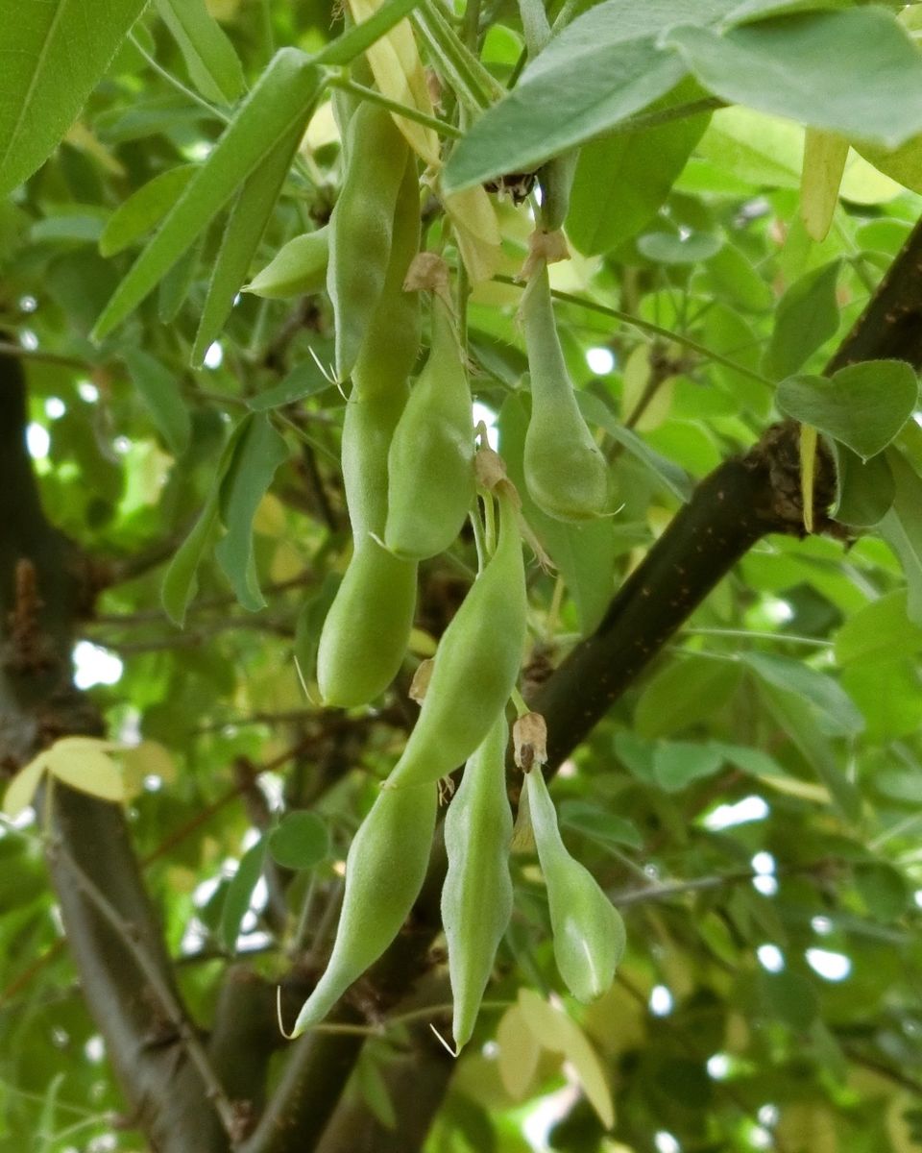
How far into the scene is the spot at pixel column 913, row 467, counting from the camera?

28.2 cm

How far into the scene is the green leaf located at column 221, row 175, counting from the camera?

20.8 cm

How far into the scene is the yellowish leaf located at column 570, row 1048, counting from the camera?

36.0 cm

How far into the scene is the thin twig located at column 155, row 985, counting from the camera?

42.3 cm

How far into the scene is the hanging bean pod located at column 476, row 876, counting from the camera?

23.8 cm

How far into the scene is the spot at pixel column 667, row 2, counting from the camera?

21.2 cm

